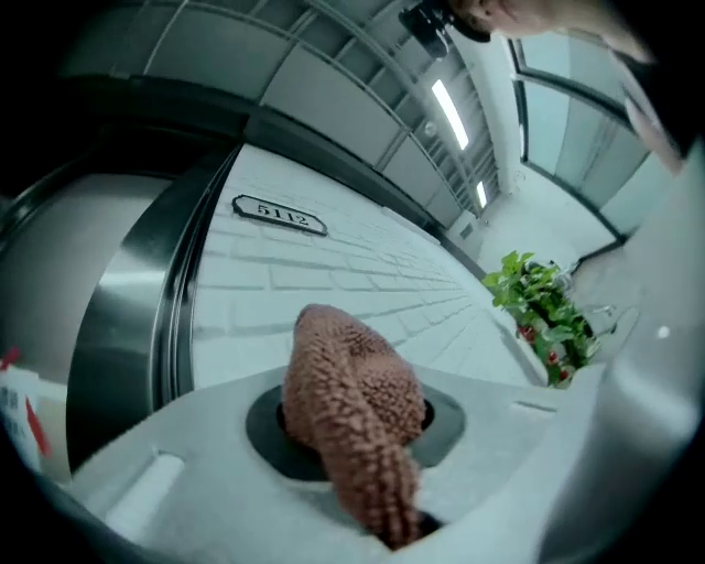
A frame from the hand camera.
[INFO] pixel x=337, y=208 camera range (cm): 77.0
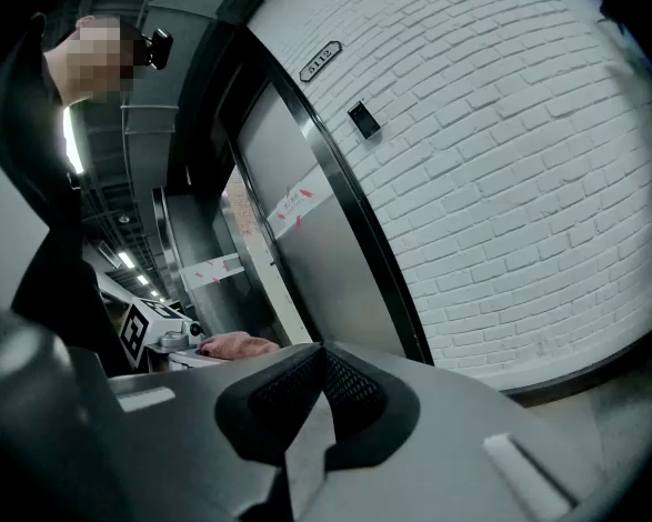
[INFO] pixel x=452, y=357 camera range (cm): 45.3
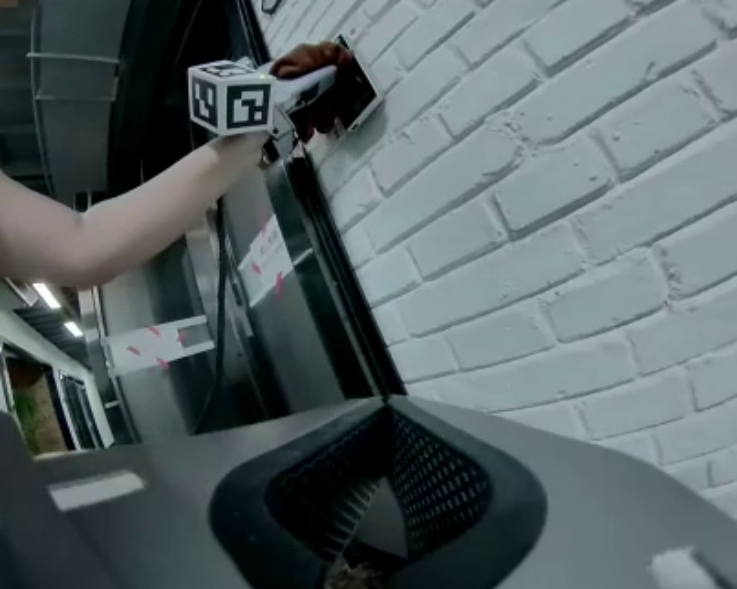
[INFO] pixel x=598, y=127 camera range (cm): 17.8
